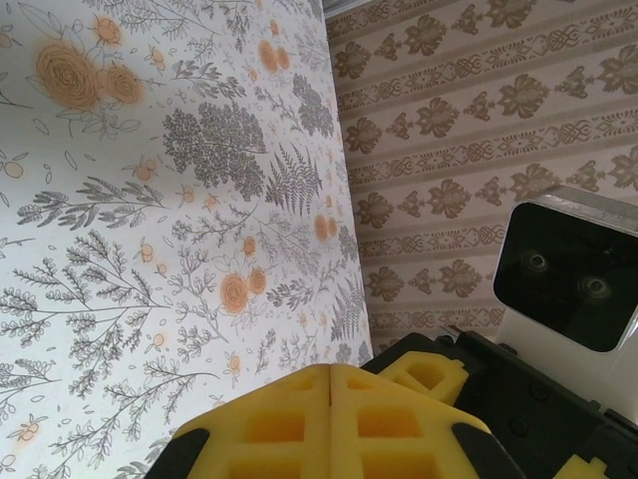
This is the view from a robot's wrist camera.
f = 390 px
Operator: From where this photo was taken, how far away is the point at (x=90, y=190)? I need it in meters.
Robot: around 0.261 m
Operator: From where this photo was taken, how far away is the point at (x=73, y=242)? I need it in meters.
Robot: around 0.247 m
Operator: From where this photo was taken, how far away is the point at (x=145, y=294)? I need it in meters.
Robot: around 0.290 m
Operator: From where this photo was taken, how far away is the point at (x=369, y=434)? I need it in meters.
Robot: around 0.071 m
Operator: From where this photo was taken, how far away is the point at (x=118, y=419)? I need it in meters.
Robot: around 0.260 m
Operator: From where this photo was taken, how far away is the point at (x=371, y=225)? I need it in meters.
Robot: around 0.736 m
